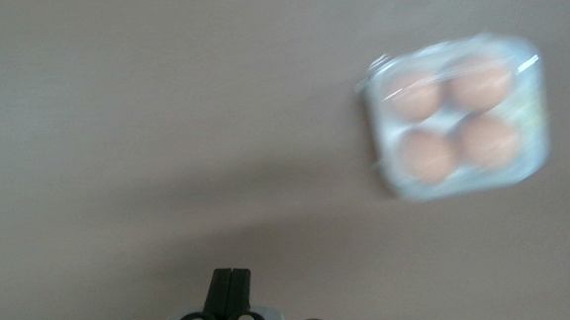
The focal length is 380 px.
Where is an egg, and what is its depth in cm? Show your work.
Position in the image: (489, 141)
Opposite edges: (459, 127), (515, 155)
Size in the image = √((515 - 459)² + (155 - 127)²) = 63 px
True size ≈ 4.3 cm
Depth = focal length · true size / size in the image = 380 · 4.3 / 63 = 25.9 cm
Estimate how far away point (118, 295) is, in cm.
38.2
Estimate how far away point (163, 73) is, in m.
0.339
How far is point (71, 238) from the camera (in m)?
0.380
